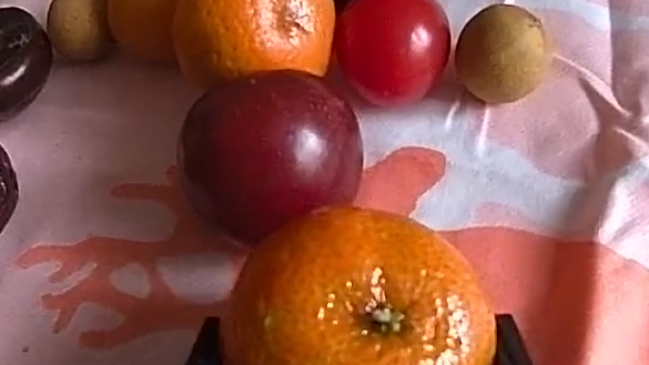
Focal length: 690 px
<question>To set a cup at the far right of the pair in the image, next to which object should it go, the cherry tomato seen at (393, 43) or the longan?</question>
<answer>The longan</answer>
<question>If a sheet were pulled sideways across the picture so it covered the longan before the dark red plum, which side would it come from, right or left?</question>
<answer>Right</answer>
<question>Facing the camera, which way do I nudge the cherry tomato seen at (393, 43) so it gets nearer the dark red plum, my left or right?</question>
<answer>Right</answer>
